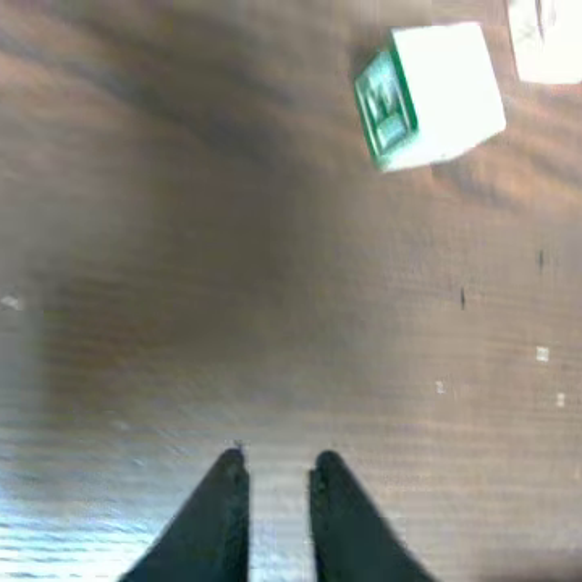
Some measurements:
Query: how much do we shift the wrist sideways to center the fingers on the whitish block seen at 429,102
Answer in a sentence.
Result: To line the gripper up with the whitish block seen at 429,102, it needs to move 0.043 meters to the right.
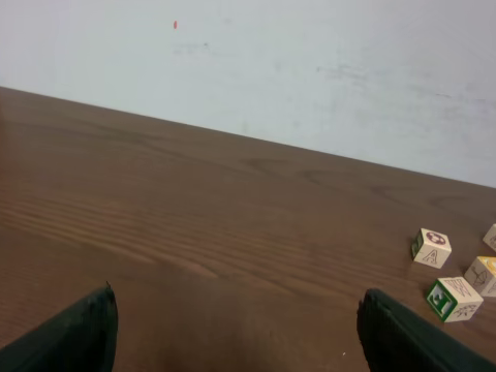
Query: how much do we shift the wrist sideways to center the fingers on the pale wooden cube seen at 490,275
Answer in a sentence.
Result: To line the gripper up with the pale wooden cube seen at 490,275, it needs to move 0.262 meters to the right.
